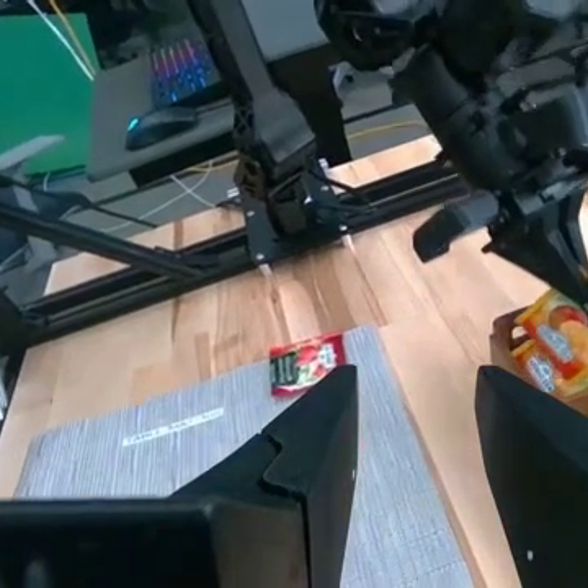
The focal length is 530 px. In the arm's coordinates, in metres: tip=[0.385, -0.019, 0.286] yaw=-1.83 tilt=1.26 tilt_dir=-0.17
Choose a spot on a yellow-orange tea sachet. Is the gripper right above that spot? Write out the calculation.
Yellow-orange tea sachet: pixel (572, 347)
Going straight down, the gripper lands: below the picture
Gap right in the picture ≈ 0.082 m
Gap up in the picture ≈ 0.205 m
Picture right, in the arm's axes = (cos(yaw), sin(yaw)) = (cos(-1.83), sin(-1.83)) = (-0.256, -0.967)
Picture up, in the arm's axes = (-sin(yaw), cos(yaw)) = (0.967, -0.256)
Move = gap right · picture right + gap up · picture up = 0.082 · (-0.256, -0.967) + 0.205 · (0.967, -0.256) = (0.177, -0.132) m
Target = tip + move = (0.385, -0.019) + (0.177, -0.132) = (0.562, -0.151) m
Distance to move = √(0.177² + (-0.132)²) = 0.221 m
Lined up (within 0.02 m)? 0.221 ≥ 0.02, so no
